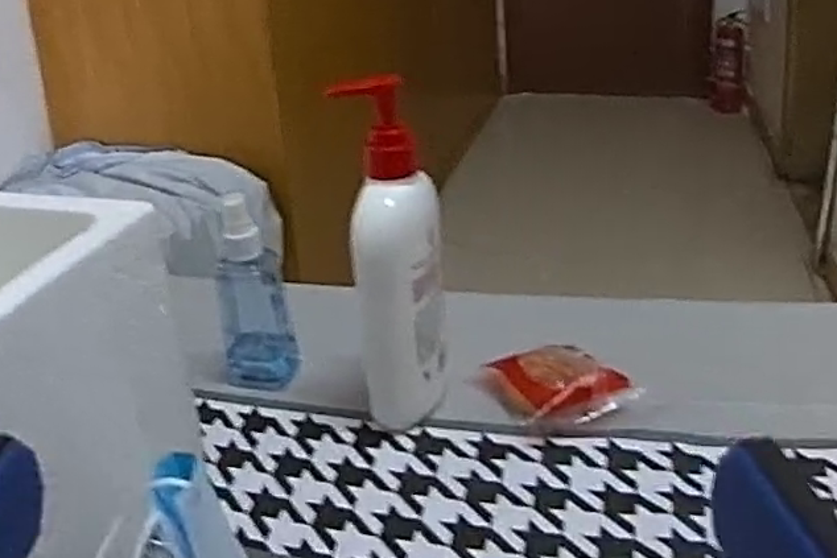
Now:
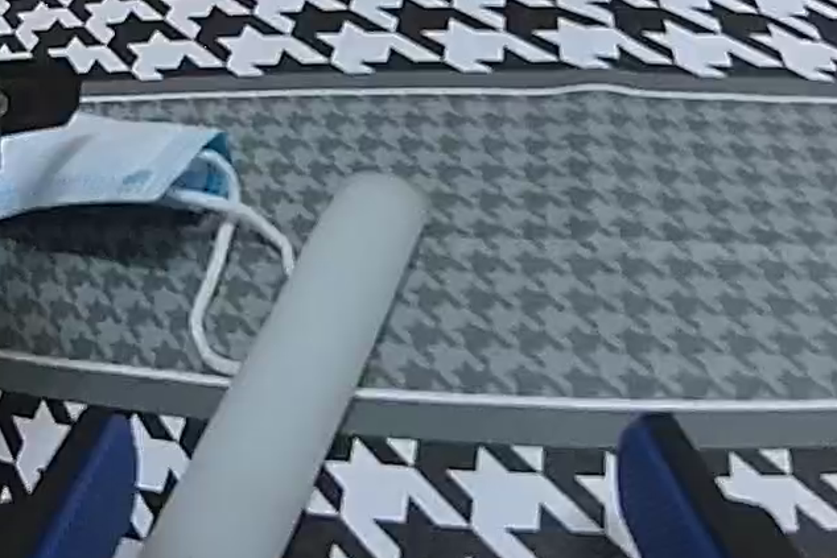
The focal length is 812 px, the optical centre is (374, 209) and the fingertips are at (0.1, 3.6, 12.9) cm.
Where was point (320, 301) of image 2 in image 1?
out of view
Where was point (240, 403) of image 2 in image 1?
out of view
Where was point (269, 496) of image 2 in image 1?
out of view
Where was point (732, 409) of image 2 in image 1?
out of view
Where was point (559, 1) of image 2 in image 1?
[636, 535]
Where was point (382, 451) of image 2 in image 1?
out of view
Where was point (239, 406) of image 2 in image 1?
out of view
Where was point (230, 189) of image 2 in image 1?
out of view
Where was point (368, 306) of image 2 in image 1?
out of view
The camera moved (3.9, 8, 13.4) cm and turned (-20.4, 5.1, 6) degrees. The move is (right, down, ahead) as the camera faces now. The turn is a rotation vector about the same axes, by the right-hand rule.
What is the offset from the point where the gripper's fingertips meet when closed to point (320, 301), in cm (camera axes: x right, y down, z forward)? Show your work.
Match in image 1: out of view, so can't triangulate
Depth: about 16.5 cm
Right of the camera = (x - centre x) * depth / focal length = (320 - 374) * 16.5 / 812 = -1.1 cm
Down from the camera = (y - centre y) * depth / focal length = (301 - 209) * 16.5 / 812 = 1.9 cm
Offset = (right, down, depth) - fingertips = (-1.1, 1.9, 16.5) - (0.1, 3.6, 12.9) = (-1.2, -1.7, 3.6) cm
Between the fingers? no
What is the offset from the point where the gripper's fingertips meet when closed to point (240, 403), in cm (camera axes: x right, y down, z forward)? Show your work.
Match in image 1: out of view, so can't triangulate
Depth: about 15.0 cm
Right of the camera = (x - centre x) * depth / focal length = (240 - 374) * 15.0 / 812 = -2.5 cm
Down from the camera = (y - centre y) * depth / focal length = (403 - 209) * 15.0 / 812 = 3.6 cm
Offset = (right, down, depth) - fingertips = (-2.5, 3.6, 15.0) - (0.1, 3.6, 12.9) = (-2.6, 0.0, 2.1) cm
Between the fingers? no
